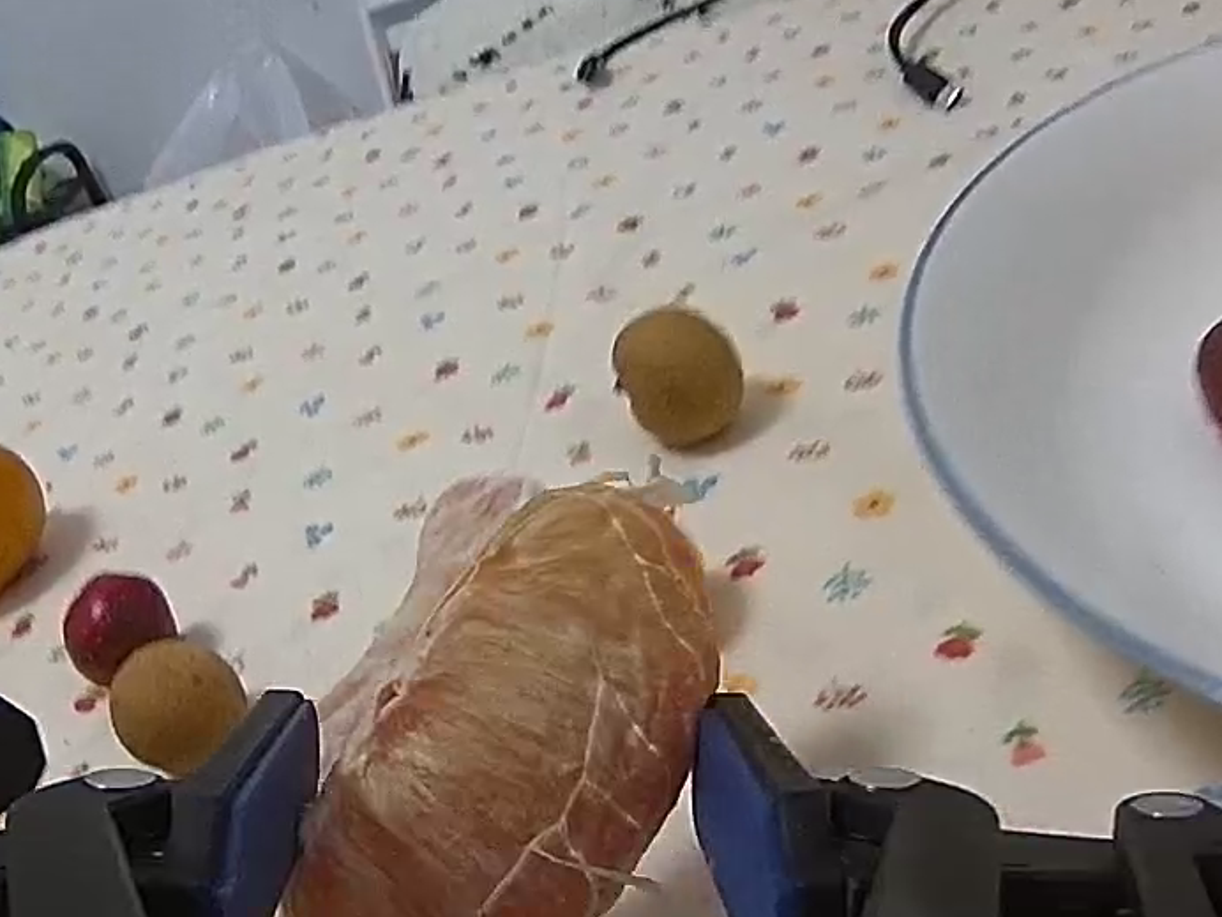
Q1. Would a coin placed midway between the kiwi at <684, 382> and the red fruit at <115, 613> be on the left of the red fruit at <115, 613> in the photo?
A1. no

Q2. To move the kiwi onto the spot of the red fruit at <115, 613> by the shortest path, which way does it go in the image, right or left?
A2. left

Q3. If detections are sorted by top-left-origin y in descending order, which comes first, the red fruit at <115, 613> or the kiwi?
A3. the red fruit

